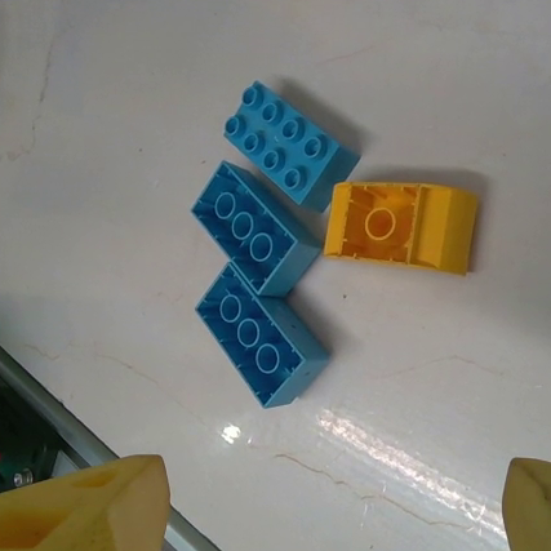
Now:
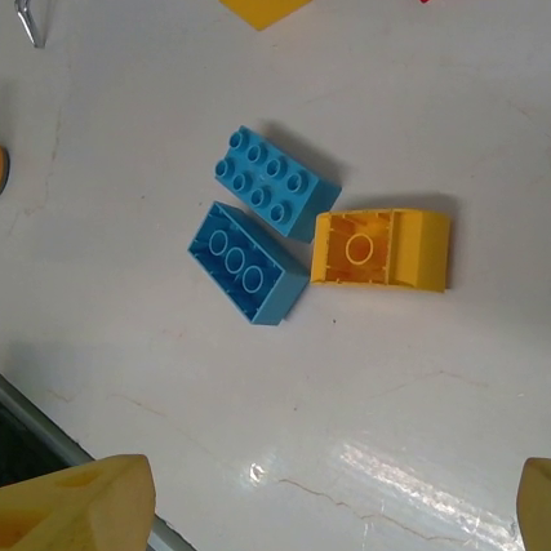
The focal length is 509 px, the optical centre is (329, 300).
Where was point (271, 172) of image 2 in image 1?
[287, 134]
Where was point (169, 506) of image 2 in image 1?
hidden
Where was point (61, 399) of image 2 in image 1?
[45, 356]
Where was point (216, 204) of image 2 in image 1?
[224, 164]
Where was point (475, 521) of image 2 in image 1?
[480, 509]
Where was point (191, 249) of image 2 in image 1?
[195, 210]
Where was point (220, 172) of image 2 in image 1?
[230, 129]
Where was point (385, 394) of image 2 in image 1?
[394, 375]
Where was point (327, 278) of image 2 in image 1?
[343, 251]
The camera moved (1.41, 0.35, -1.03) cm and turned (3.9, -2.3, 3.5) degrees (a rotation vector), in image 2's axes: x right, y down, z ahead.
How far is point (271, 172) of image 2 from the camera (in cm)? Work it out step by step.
Same point in image 1: (287, 134)
Lens distortion: small
Corrected for the turn = (287, 134) rotated by (-3.9, 2.3, -3.5) degrees = (299, 174)
Parallax in x = 299 - 271 = 28 px
Pixels from centre = 299 - 329 = -30 px
Depth = (focal length * move right - pixels from centre * move ahead) / parallax = (509 * 1.41 - (-30) * (-1.03)) / 28 = (717.69 - 30.9) / 28 = 686.79 / 28 = 24.5 cm
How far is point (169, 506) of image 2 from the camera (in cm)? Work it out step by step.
Same point in image 1: hidden, so can't triangulate
Estimated depth: about 29.7 cm
